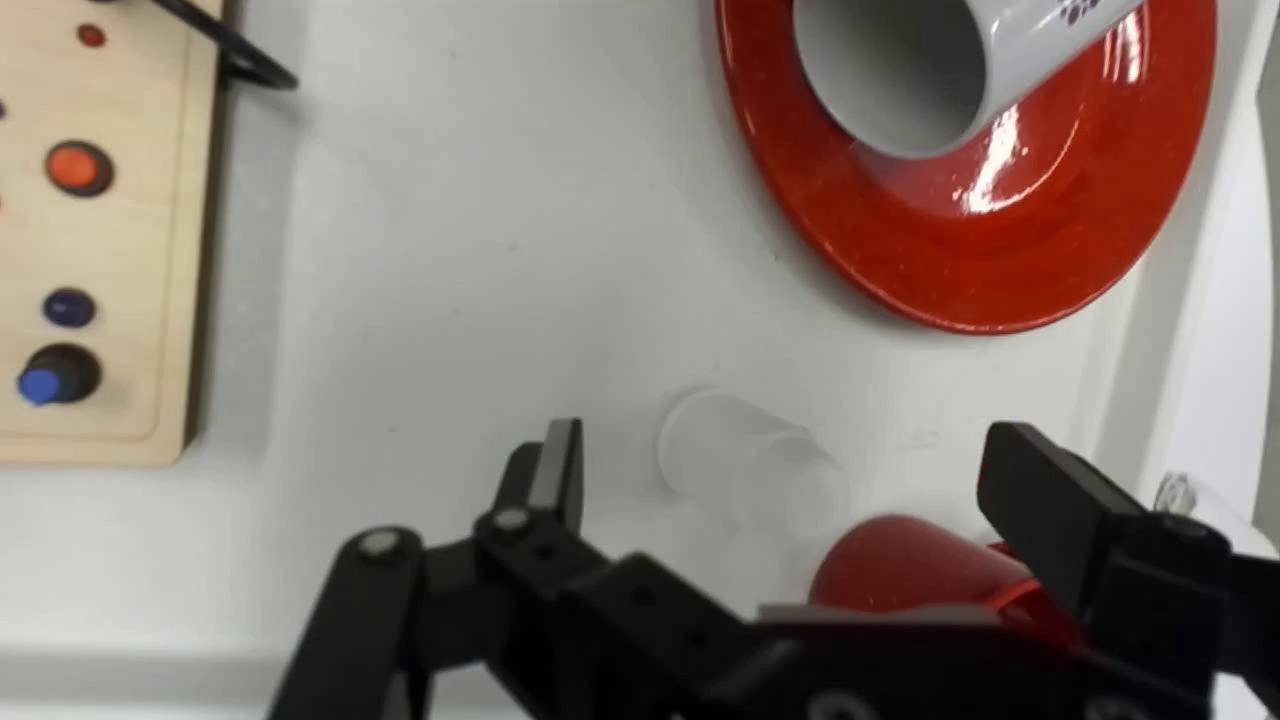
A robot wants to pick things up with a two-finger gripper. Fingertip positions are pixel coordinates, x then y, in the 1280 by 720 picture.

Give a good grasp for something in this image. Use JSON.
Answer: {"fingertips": [[705, 358], [802, 571]]}

